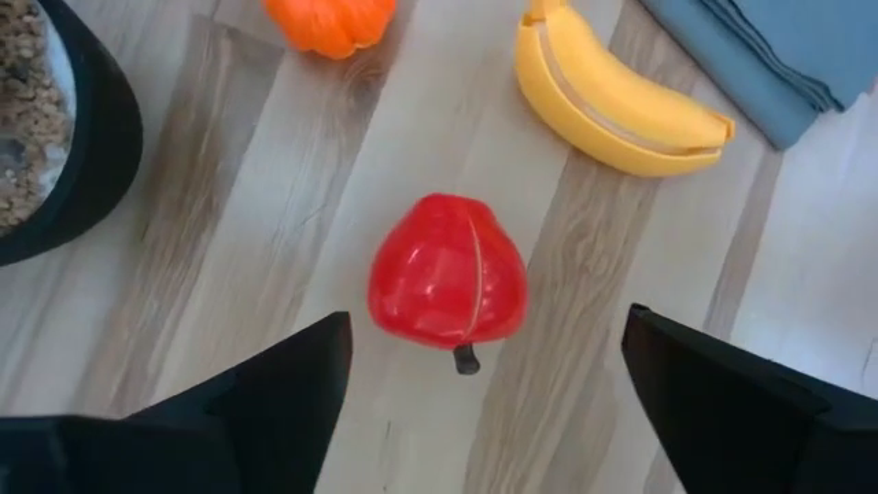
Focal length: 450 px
[request] how far forward along the approach axis is the red toy fruit near (449, 275) relative to the finger tips
In m, please.
[reply] The forward offset of the red toy fruit near (449, 275) from the gripper's fingertips along the gripper's axis is 0.03 metres.
